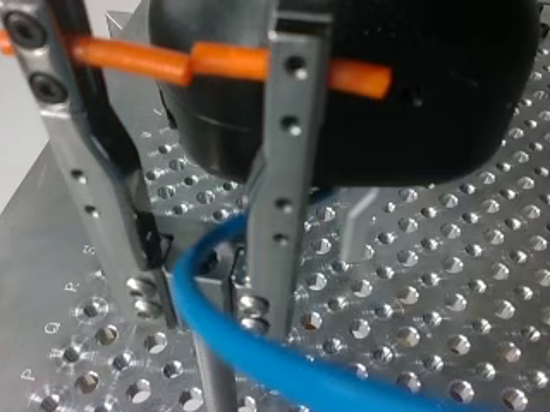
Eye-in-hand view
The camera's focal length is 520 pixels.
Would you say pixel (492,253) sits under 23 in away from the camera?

yes

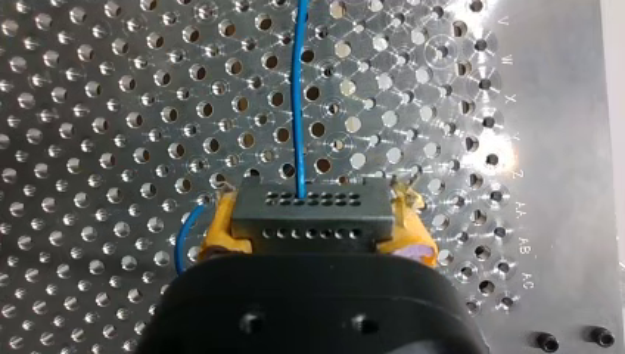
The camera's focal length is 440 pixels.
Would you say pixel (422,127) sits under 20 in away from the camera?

yes

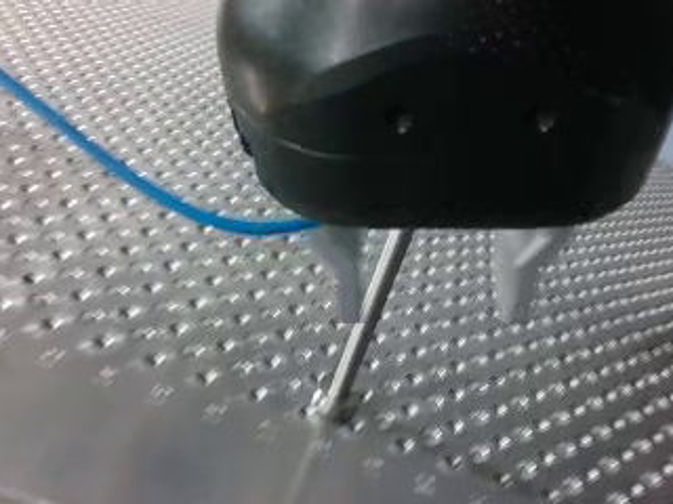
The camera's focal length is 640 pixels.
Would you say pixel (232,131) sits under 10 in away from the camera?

no

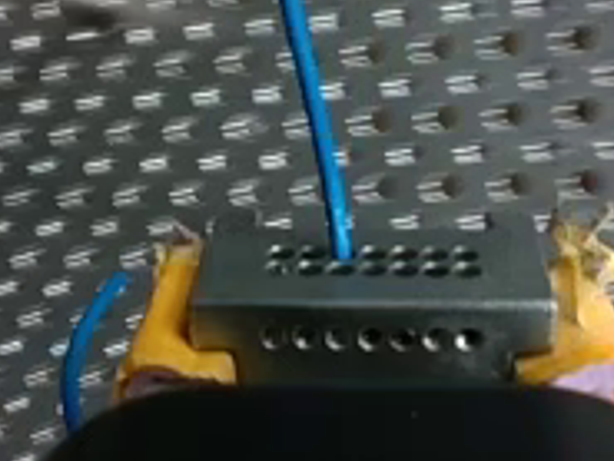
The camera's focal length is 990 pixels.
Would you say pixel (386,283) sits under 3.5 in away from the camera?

no

